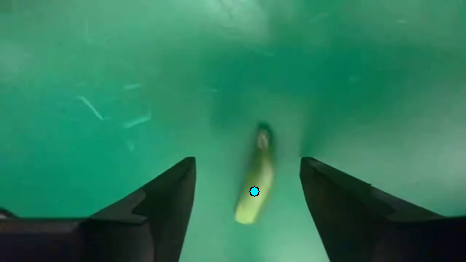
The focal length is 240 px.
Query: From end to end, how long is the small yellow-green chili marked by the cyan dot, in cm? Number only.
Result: 5.1
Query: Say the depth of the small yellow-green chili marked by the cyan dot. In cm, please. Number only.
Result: 11.8
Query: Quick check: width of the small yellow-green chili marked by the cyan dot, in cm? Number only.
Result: 1.3
